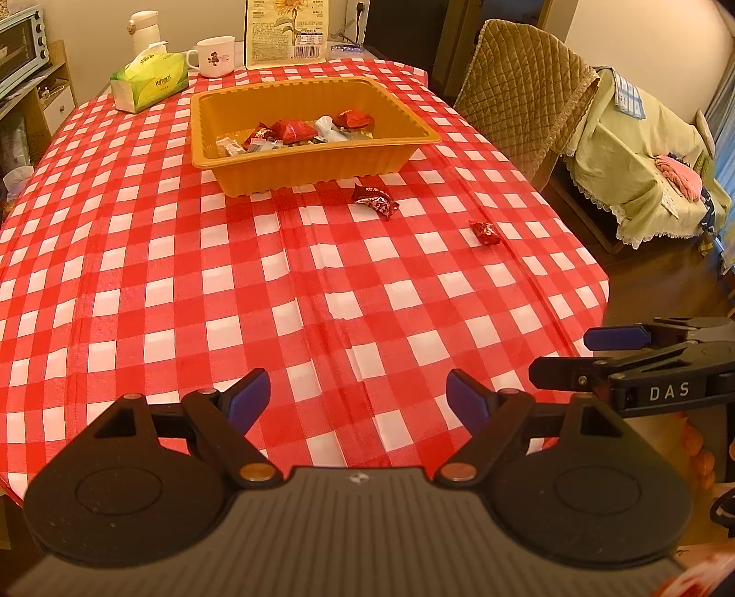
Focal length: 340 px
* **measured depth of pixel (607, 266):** 62 inches.
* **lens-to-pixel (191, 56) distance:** 21 inches.
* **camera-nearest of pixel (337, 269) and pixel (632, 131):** Pixel (337, 269).
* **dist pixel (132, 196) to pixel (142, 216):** 2 inches.
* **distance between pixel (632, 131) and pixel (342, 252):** 96 inches.
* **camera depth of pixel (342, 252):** 13 inches.
